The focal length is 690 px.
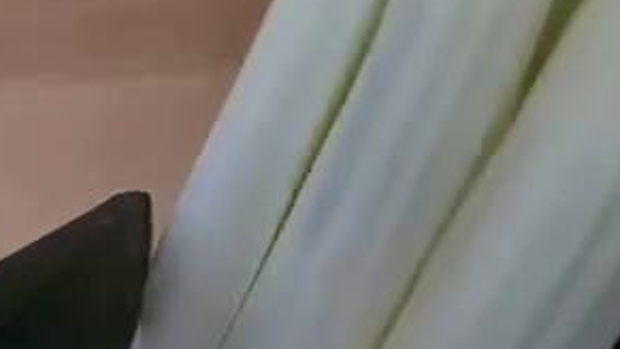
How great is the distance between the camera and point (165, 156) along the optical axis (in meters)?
0.117

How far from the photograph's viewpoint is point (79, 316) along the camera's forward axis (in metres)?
0.081

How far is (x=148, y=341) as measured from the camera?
0.103 meters

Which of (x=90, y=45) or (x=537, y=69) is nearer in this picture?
(x=537, y=69)

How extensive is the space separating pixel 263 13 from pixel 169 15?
0.015 metres

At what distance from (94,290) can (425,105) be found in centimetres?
4.5

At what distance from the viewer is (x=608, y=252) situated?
0.079 m

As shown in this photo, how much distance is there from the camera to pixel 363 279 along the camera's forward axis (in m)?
0.089

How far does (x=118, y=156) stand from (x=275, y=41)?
47 mm

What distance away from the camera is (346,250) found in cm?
8.8

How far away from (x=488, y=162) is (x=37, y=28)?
0.078 metres

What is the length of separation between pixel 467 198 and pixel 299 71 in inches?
1.01

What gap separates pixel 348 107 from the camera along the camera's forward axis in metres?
0.083

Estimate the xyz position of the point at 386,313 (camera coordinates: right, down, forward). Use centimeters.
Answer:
(1.0, 1.8, 9.1)

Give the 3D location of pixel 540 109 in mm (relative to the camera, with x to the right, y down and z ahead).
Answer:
(26, -7, 78)

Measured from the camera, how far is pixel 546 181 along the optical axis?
0.078 m

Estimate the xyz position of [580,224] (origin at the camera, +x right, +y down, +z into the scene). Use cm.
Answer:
(3.0, 0.5, 7.8)

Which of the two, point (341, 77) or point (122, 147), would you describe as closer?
point (341, 77)

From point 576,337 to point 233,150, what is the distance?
48 mm

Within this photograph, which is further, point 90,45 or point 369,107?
point 90,45

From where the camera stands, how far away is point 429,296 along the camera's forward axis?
8.7 cm
